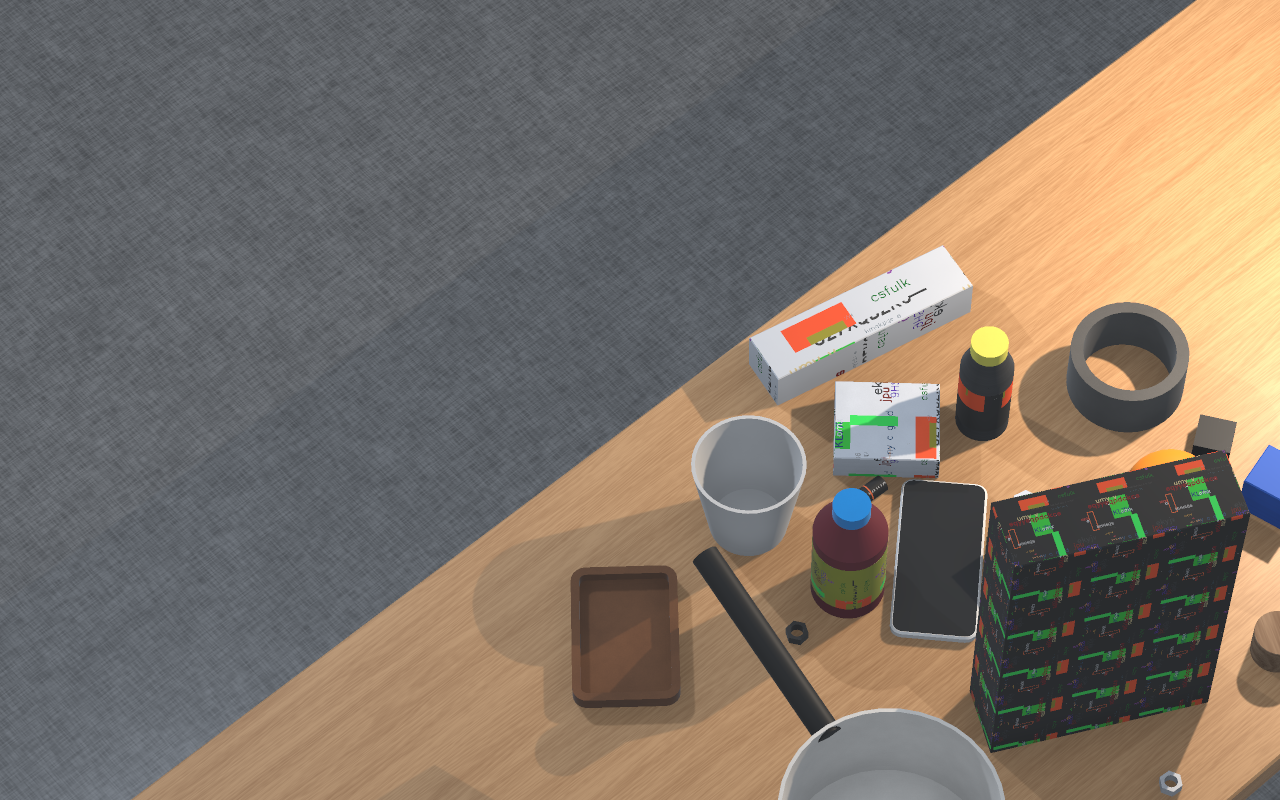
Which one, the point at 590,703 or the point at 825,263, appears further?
the point at 825,263

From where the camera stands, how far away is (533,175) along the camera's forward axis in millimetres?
4425

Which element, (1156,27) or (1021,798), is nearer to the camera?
(1021,798)

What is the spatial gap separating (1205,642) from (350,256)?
1669 mm

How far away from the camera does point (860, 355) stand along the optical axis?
10.412 ft

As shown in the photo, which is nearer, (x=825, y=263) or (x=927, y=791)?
(x=927, y=791)

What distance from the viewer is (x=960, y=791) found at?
2.96 meters

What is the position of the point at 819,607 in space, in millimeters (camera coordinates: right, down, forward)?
(143, 165, 3065)

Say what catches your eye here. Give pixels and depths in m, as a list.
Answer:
- cup [748,482]: 3.115 m
- phone [938,561]: 3.076 m

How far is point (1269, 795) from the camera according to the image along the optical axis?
3.98m

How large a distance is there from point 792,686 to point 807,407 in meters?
0.33

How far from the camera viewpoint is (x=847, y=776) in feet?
9.77

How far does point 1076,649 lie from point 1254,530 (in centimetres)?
28.5

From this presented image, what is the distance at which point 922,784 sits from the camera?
2.97m

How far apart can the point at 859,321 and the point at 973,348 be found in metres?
0.14

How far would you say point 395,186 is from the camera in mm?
4421

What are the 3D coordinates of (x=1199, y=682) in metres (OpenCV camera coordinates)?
(0.433, 0.219, 2.978)

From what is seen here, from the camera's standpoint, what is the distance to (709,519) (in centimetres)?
306.4
